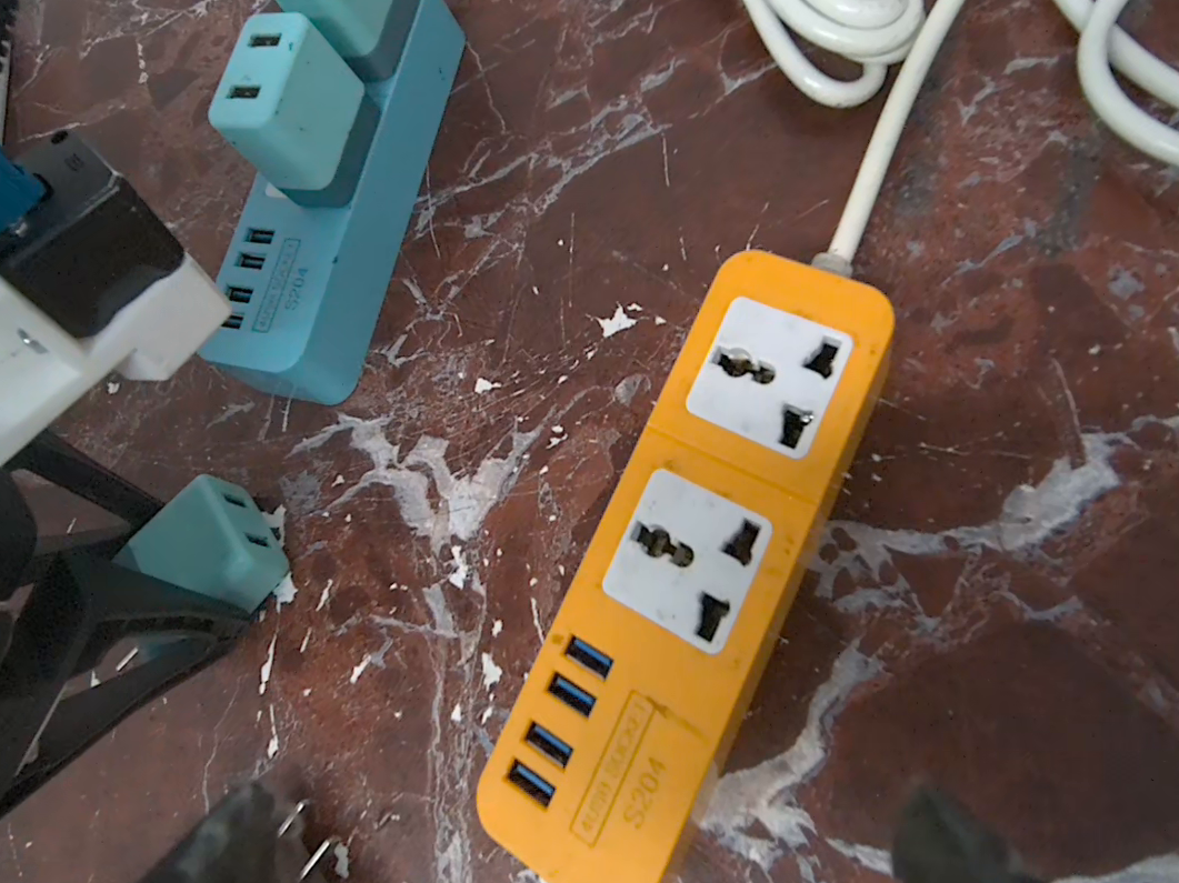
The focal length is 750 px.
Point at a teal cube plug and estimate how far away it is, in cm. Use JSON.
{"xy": [209, 545], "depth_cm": 24.6}
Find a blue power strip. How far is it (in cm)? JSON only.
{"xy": [312, 259], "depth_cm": 26.3}
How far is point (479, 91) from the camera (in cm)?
30.5
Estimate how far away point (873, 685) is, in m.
0.197
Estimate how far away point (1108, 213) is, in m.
0.215
